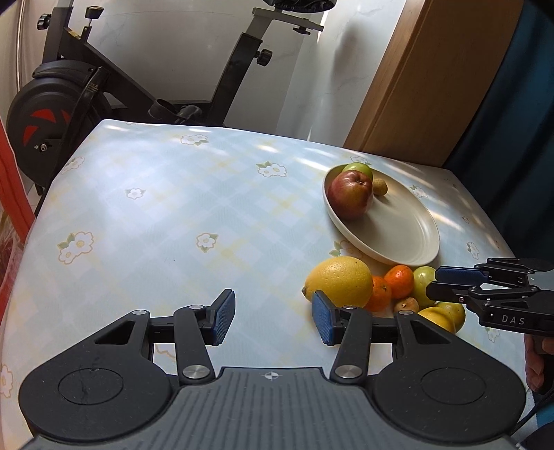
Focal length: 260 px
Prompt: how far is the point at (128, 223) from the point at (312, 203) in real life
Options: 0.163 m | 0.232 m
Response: 0.232 m

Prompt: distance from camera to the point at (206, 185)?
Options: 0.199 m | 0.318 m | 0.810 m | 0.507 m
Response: 0.318 m

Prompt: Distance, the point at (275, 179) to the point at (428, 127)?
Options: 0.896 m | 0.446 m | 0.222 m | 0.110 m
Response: 0.446 m

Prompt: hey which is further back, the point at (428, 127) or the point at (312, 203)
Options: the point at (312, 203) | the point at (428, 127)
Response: the point at (428, 127)

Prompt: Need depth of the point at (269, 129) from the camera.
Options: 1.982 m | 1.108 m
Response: 1.108 m

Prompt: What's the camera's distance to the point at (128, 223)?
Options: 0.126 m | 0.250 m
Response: 0.250 m

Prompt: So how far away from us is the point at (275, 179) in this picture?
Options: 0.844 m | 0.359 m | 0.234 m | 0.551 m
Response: 0.359 m

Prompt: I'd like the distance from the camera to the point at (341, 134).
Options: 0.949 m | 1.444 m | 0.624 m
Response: 0.624 m

